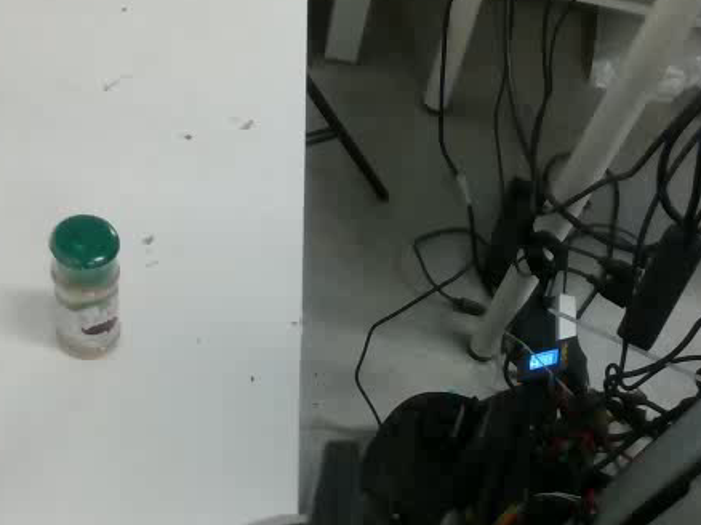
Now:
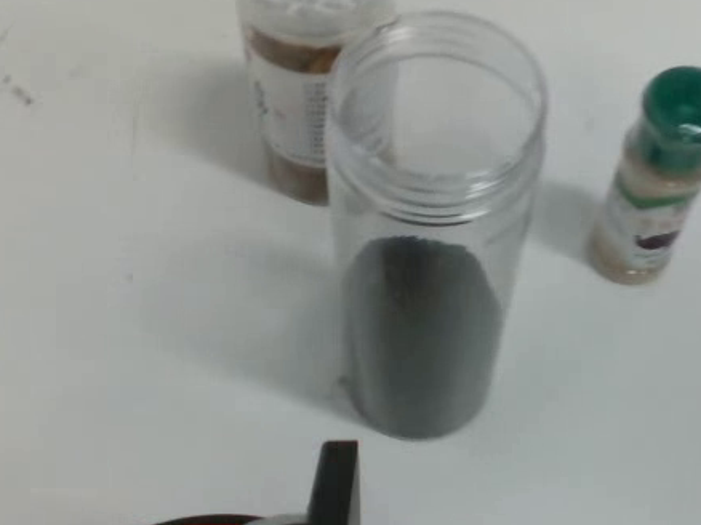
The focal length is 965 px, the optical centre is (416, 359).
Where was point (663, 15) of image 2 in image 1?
[102, 145]
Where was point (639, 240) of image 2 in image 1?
[84, 330]
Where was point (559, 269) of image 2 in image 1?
[37, 356]
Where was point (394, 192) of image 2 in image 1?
out of view
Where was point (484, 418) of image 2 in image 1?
out of view
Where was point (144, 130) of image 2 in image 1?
out of view
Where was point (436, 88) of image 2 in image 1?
out of view
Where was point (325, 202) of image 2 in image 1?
out of view
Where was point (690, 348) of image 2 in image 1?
[142, 397]
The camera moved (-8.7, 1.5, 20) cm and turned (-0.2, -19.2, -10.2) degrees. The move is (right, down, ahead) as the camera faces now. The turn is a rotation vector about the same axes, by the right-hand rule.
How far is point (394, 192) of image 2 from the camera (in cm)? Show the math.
Match in image 1: out of view, so can't triangulate
Depth by eye ~ 26.2 cm
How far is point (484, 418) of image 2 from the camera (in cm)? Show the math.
Match in image 1: out of view, so can't triangulate
Depth by eye ~ 41.9 cm
